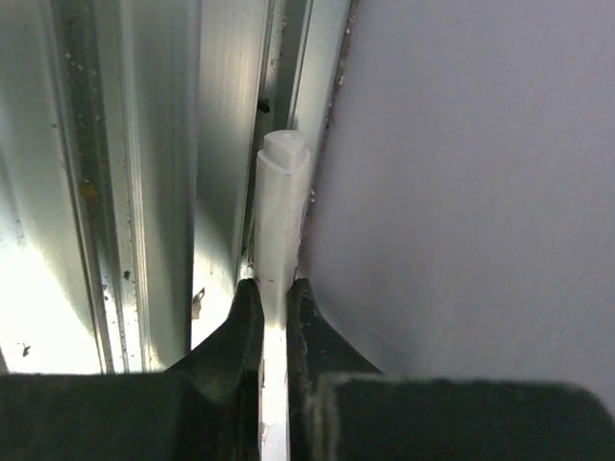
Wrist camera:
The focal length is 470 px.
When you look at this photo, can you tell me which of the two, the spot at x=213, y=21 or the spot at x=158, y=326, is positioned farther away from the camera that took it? the spot at x=158, y=326
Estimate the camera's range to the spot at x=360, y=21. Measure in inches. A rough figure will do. 4 in
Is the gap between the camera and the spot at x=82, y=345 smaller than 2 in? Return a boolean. false
